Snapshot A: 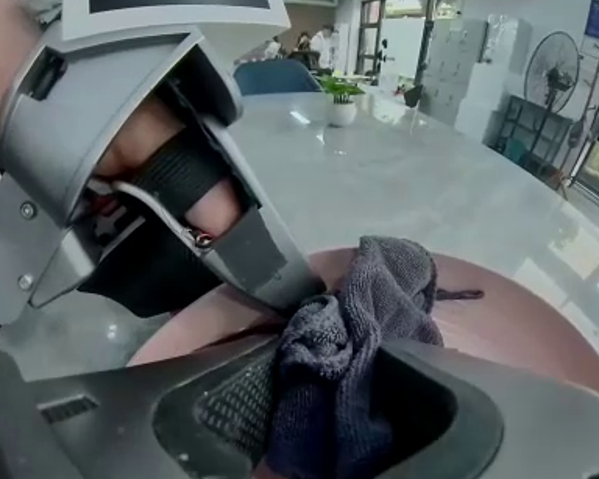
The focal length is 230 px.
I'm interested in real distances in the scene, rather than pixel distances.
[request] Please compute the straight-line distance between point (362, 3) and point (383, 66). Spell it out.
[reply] seven feet
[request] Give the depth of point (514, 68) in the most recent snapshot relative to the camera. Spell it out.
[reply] five feet
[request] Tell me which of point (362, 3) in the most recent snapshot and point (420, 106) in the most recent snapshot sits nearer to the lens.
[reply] point (420, 106) in the most recent snapshot
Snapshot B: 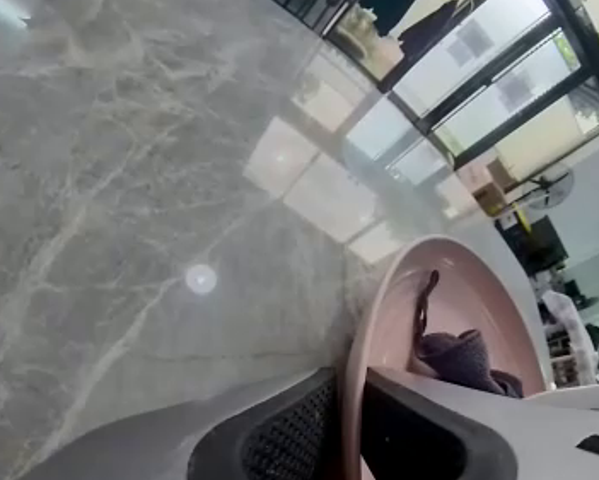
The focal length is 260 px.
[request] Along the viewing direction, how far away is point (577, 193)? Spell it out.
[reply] eight feet
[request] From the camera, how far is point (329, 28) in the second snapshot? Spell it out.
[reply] eight feet
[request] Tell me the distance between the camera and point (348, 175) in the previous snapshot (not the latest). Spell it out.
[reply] one foot
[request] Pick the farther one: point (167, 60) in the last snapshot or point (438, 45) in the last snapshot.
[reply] point (438, 45) in the last snapshot
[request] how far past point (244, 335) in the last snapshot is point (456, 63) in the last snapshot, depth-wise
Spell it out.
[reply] eight feet
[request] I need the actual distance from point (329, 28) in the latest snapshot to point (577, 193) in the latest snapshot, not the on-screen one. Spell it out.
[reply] fourteen feet
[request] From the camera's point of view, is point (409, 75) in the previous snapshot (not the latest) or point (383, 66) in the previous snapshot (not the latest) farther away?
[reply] point (383, 66) in the previous snapshot (not the latest)
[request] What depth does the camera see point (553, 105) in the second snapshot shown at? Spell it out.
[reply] seven feet
